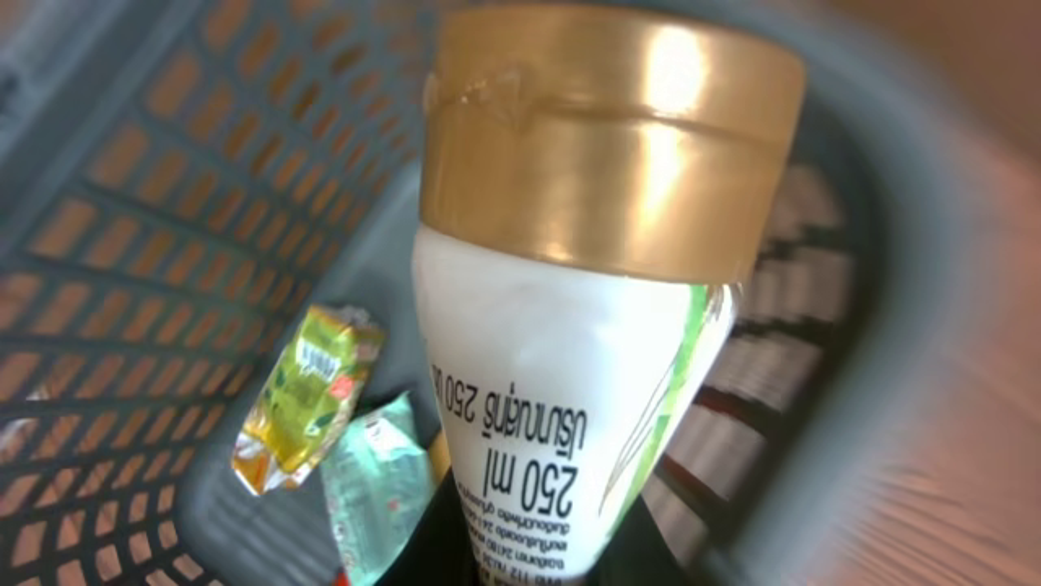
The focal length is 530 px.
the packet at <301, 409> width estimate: 0.067m
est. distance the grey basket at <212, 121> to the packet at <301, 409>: 0.200m
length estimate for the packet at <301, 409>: 0.141m
